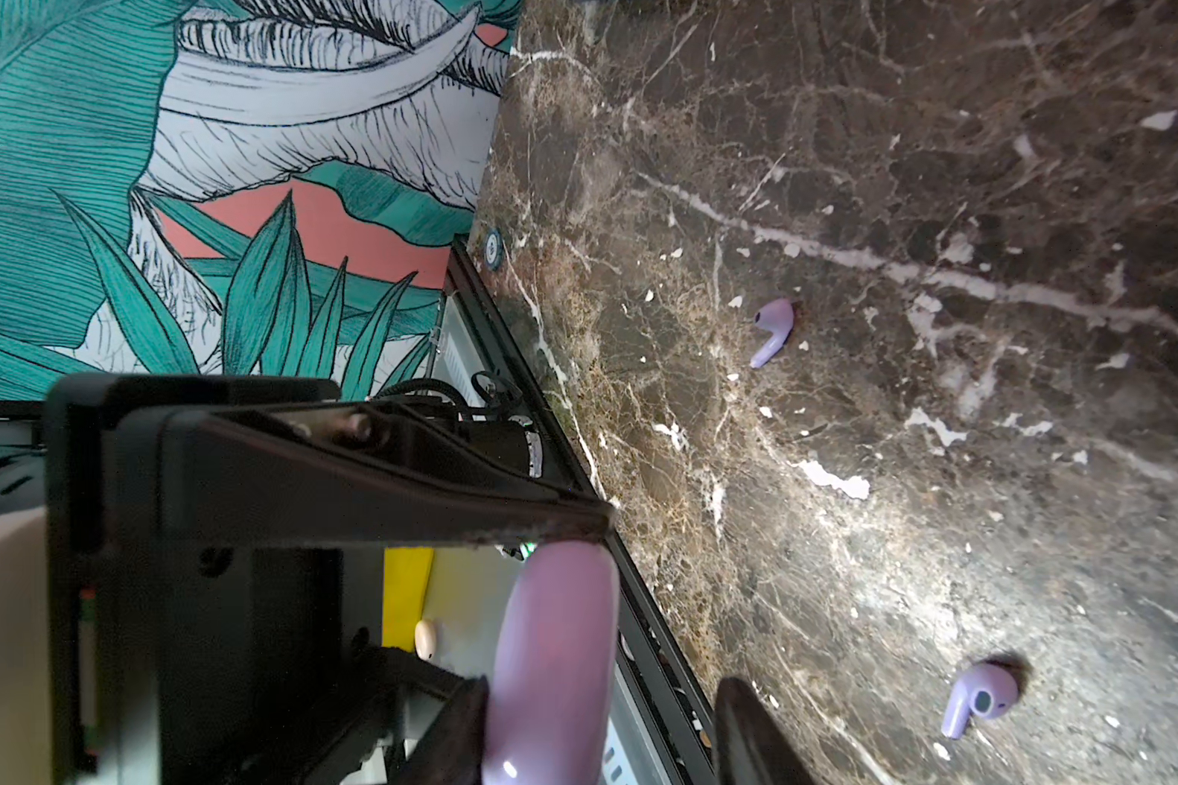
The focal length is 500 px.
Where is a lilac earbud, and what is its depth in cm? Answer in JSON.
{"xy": [987, 692], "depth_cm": 15.7}
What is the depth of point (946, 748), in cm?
17.9
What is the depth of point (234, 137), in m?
0.47
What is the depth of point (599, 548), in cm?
9.9
